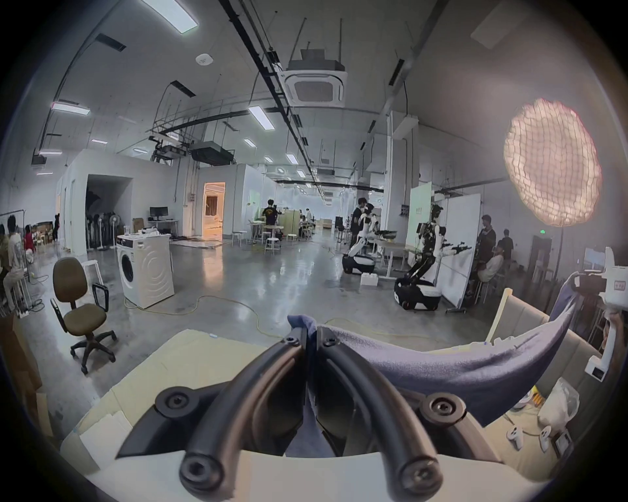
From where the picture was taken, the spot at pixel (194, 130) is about 5.09 m away.
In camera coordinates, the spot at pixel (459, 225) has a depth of 2.35 m.
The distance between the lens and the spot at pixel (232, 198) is 6.20 m.
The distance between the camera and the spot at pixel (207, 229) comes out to 6.50 m.
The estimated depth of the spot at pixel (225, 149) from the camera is 5.85 m.
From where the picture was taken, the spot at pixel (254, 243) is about 6.26 m away.
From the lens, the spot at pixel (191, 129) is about 4.95 m away.
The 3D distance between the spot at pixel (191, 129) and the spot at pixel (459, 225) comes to 8.51 m.
